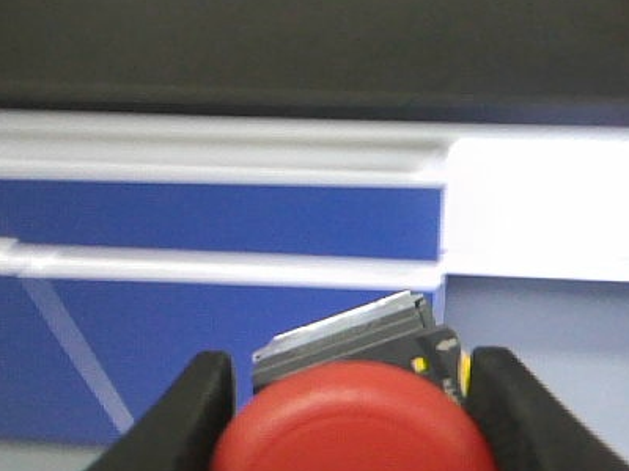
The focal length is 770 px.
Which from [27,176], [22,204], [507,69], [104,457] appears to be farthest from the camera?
[22,204]

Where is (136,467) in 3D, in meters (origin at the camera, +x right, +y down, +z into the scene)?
(-0.020, 0.026, 0.090)

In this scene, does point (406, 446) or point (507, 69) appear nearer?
point (406, 446)

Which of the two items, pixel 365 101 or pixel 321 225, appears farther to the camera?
pixel 321 225

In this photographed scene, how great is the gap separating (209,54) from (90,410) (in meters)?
0.65

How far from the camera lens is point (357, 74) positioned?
0.52 metres

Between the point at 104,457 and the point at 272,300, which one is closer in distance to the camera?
the point at 104,457

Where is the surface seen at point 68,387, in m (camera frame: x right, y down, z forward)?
(-0.301, 0.186, 0.985)

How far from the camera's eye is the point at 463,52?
519mm

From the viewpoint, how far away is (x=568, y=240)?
1008mm

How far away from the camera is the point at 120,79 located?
54.9 cm

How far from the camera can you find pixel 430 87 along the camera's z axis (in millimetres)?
504

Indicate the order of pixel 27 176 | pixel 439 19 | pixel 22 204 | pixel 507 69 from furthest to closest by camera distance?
pixel 22 204 → pixel 27 176 → pixel 439 19 → pixel 507 69

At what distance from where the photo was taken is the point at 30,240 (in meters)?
0.73

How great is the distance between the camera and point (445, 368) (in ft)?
0.77

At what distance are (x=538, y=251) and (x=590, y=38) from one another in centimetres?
56.4

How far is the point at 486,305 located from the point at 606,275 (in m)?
0.37

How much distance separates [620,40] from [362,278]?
1.001ft

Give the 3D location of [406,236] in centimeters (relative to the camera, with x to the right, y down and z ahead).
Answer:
(7.8, 0.1, 65.3)

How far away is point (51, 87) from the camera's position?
0.56m

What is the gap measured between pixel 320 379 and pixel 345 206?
1.711 feet

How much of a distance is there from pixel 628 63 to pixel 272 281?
366mm

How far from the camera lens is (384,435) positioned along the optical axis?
101mm
